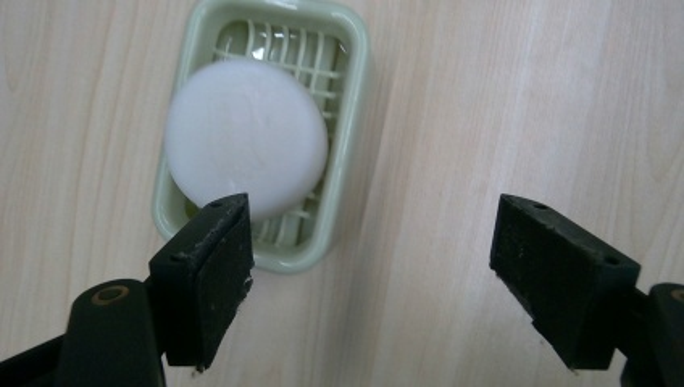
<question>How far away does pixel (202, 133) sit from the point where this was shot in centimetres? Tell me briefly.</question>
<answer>The depth of pixel (202, 133) is 13.6 cm.</answer>
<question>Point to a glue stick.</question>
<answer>I don't see any glue stick in this image.</answer>
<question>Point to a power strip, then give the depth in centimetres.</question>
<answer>This photo doesn't show any power strip.</answer>
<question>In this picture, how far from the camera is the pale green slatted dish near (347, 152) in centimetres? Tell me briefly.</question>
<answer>The pale green slatted dish near (347, 152) lies at roughly 15.4 cm from the camera.</answer>
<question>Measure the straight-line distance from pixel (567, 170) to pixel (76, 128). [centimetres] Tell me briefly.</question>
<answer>The 3D distance between pixel (567, 170) and pixel (76, 128) comes to 26.7 cm.</answer>
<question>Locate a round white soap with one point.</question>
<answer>(246, 137)</answer>
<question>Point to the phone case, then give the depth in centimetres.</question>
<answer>I'd need a view that shows the phone case, and this one doesn't.</answer>
